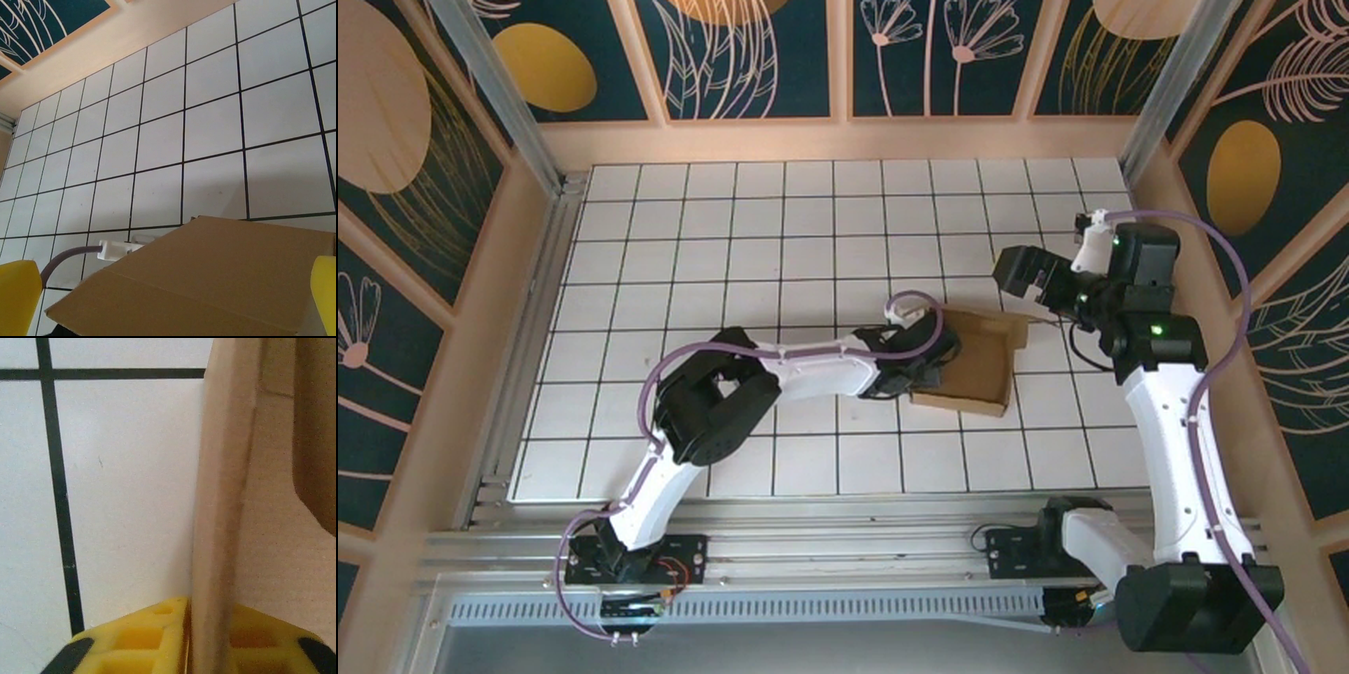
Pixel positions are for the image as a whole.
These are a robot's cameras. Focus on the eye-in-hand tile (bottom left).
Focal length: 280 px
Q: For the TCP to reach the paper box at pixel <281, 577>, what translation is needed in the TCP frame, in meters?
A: right 0.032 m, up 0.005 m, forward 0.011 m
